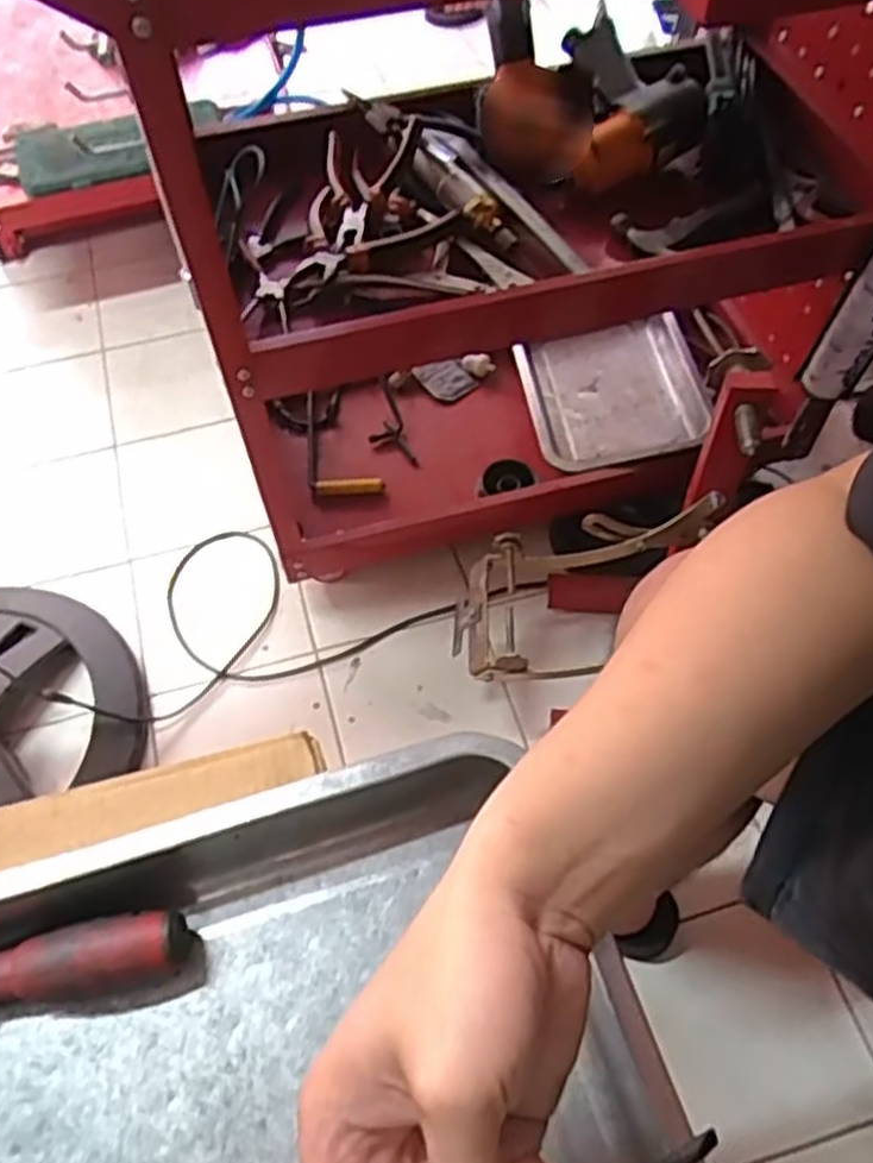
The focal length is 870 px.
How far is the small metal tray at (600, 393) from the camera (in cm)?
112.4
